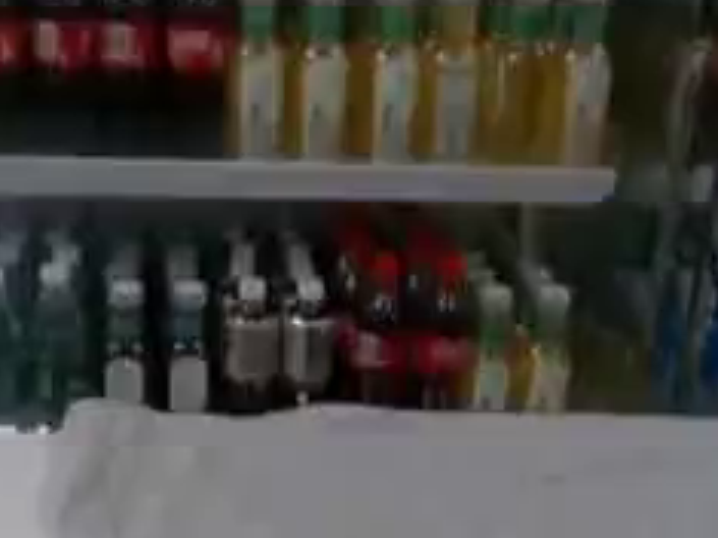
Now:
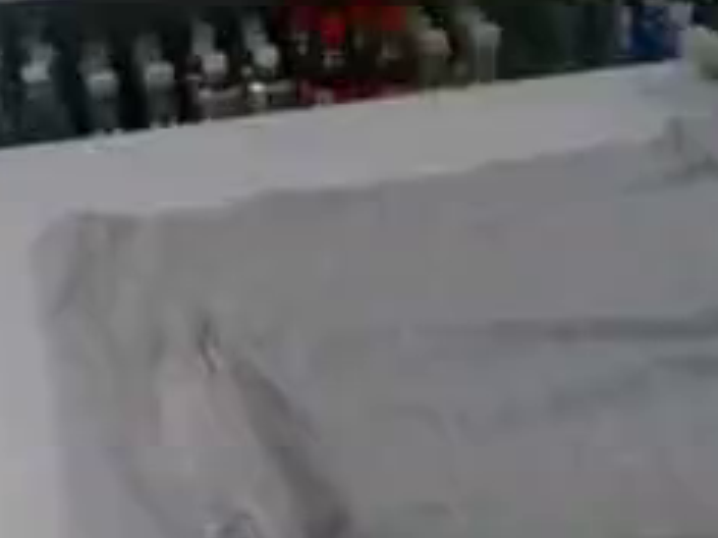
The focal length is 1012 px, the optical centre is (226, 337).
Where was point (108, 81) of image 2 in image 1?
[133, 292]
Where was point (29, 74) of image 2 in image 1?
[47, 273]
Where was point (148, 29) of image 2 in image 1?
[186, 239]
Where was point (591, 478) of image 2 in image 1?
out of view
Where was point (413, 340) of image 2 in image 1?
out of view
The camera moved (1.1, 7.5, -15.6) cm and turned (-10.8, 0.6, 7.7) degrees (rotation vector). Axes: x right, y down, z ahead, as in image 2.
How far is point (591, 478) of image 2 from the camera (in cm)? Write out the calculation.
In image 1: out of view, so can't triangulate
Depth by eye ≈ 25.1 cm
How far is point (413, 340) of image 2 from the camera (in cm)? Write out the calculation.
In image 1: out of view, so can't triangulate
Depth by eye ≈ 31.2 cm
